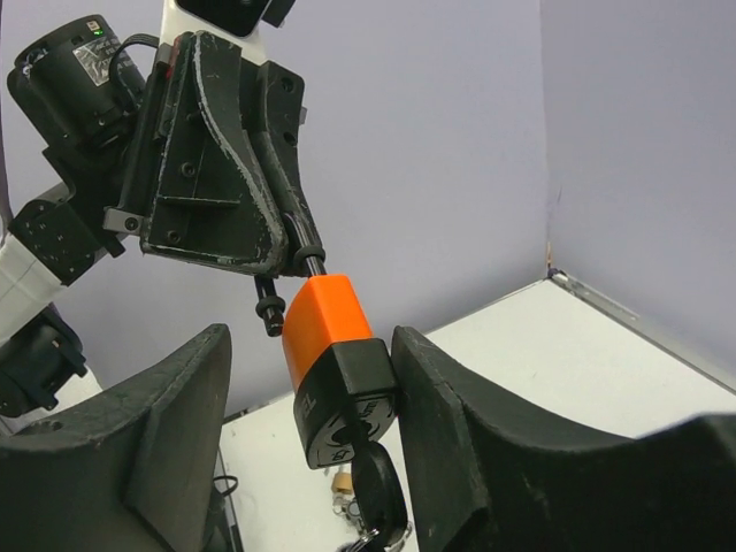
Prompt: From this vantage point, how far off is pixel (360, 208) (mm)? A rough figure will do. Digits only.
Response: 831

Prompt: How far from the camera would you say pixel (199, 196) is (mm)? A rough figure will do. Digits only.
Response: 206

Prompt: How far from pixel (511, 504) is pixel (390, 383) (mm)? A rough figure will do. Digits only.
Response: 61

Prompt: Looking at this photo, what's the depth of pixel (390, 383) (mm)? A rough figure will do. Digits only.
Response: 124

